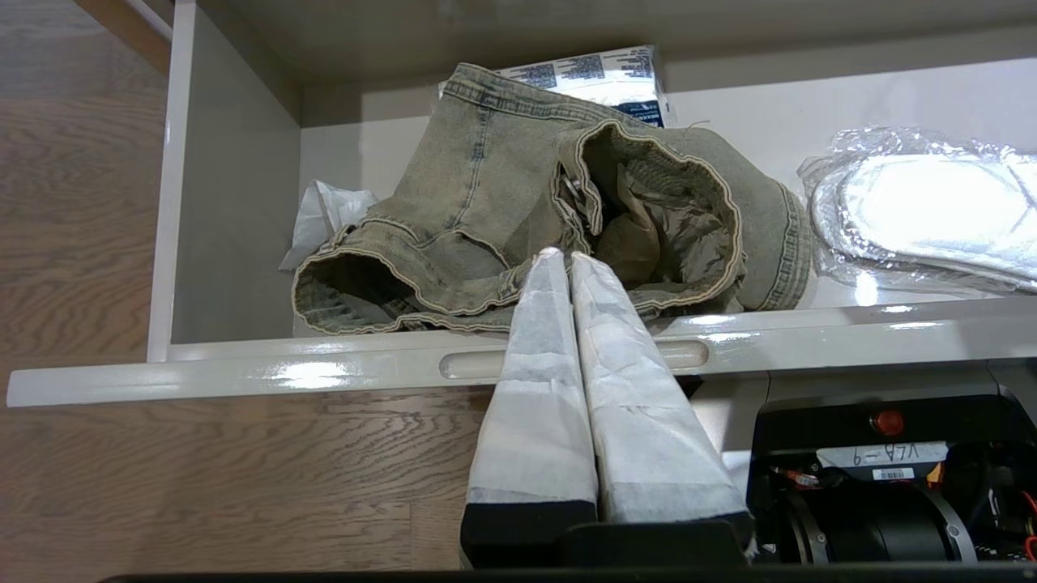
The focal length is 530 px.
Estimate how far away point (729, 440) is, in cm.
56.2
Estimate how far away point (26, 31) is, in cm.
103.6
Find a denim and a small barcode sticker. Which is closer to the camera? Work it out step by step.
Denim: pixel (685, 249), depth: about 29.4 cm
Small barcode sticker: pixel (887, 472), depth: about 54.9 cm
Comparison: 29.4 < 54.9
Closer: denim
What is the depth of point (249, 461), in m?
0.854
